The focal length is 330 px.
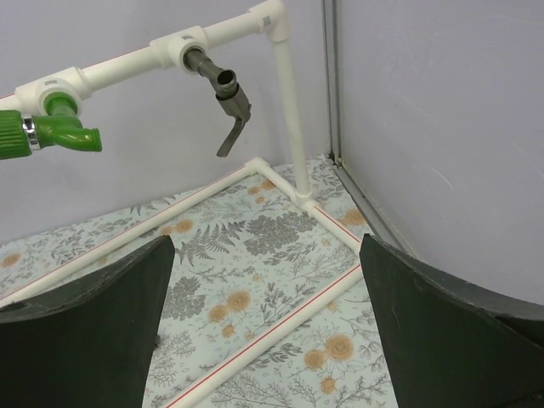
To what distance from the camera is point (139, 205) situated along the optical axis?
0.802m

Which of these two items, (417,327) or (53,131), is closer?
(417,327)

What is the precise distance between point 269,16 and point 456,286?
0.420 meters

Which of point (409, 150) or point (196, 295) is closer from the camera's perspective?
point (409, 150)

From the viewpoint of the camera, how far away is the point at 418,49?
1.431ft

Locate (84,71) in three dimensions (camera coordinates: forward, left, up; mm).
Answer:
(348, 196, 141)

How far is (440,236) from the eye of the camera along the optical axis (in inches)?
20.30

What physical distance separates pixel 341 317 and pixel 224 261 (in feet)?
0.788

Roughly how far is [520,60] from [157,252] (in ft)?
1.175

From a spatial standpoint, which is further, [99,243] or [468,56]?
[99,243]

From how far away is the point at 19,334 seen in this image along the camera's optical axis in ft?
0.191

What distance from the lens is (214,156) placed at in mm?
785

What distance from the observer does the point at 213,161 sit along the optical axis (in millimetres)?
792

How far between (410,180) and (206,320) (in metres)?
0.410

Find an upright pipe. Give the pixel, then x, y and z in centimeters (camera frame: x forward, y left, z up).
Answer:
(289, 110), at (52.5, -3.0, 14.9)

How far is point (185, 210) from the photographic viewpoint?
758 millimetres

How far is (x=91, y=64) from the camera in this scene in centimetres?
60.2

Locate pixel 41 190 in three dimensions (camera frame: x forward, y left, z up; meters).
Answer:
(0.733, 0.510, 0.032)
